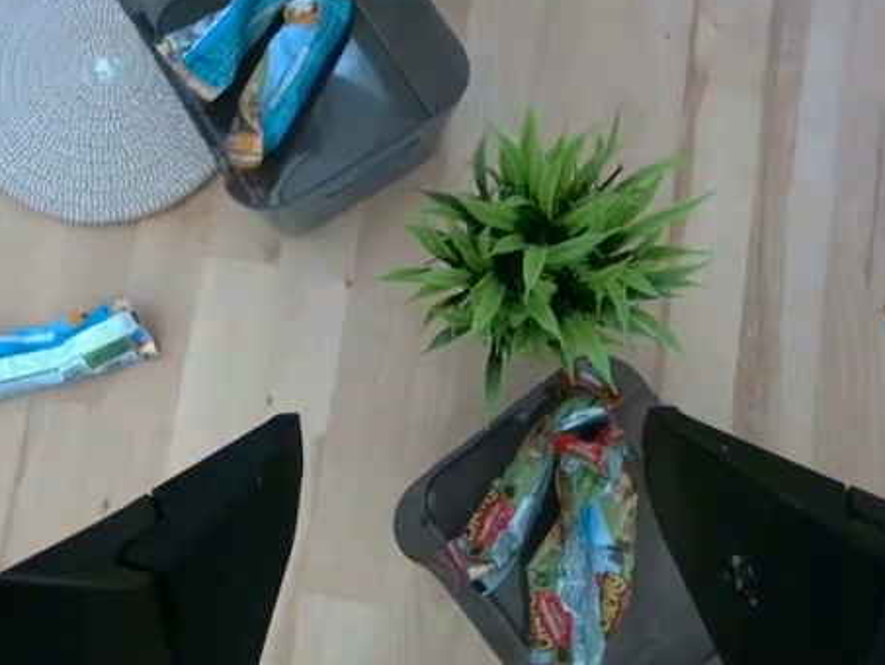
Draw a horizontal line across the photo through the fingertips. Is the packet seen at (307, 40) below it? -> No.
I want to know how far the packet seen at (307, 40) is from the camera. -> 375 mm.
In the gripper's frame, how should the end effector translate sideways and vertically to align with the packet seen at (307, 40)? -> 72 mm to the left and 84 mm up.
